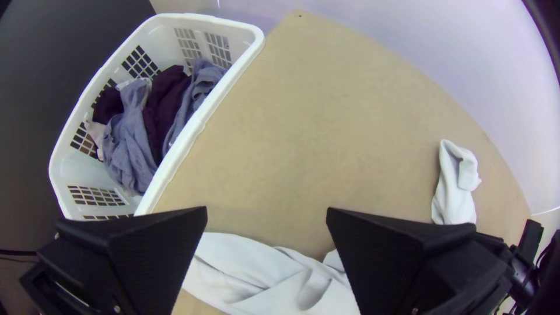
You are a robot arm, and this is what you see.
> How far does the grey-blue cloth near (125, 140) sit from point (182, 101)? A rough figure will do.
approximately 155 mm
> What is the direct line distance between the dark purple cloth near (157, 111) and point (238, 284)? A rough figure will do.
approximately 378 mm
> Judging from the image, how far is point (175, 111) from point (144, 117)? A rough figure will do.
approximately 75 mm
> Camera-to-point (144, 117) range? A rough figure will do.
approximately 350 mm
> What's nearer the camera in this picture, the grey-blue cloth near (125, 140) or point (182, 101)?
the grey-blue cloth near (125, 140)
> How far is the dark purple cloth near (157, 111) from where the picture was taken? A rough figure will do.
approximately 390 mm
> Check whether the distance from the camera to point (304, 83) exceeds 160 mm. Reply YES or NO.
YES
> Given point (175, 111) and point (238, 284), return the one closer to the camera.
point (238, 284)
